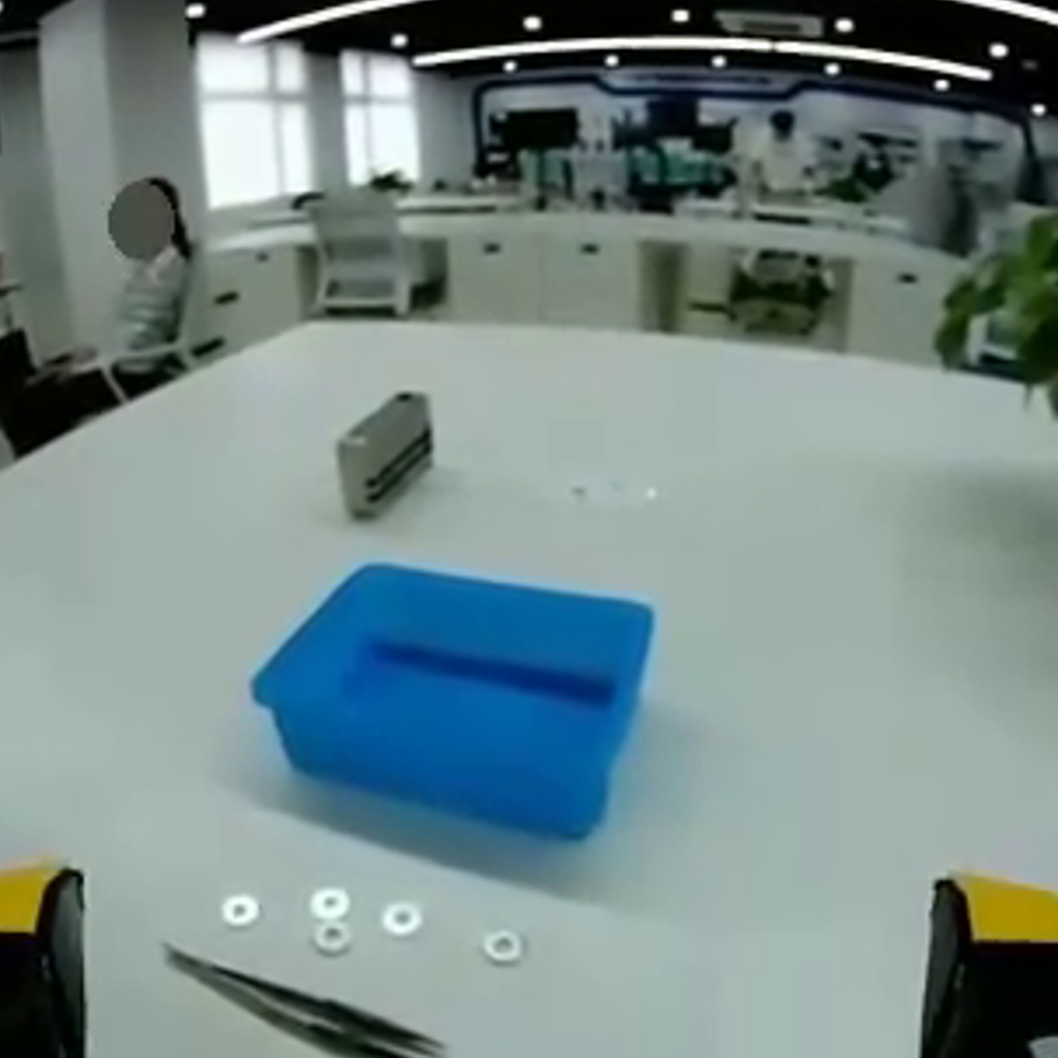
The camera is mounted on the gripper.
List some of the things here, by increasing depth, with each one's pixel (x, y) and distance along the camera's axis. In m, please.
blue plastic bin: [469, 696]; 0.389 m
office chair: [364, 263]; 2.951 m
green potted plant: [794, 298]; 4.116 m
black monitor: [675, 116]; 4.902 m
black monitor: [522, 127]; 5.095 m

